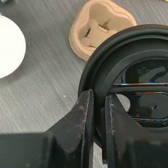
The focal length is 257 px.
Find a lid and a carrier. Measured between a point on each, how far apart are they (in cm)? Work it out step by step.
Lid: pixel (157, 88), depth ≈ 14.0 cm
Carrier: pixel (101, 29), depth ≈ 46.3 cm
Gap in the image plane ≈ 8.8 cm
Depth gap = 46.3 − 14.0 = 32.3 cm
Straight-line distance = √(gap in the image plane² + depth gap²) = √(8.8² + 32.3²) = 33.5 cm
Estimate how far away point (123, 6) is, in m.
0.517
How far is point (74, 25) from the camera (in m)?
0.403
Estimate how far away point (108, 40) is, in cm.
14.6
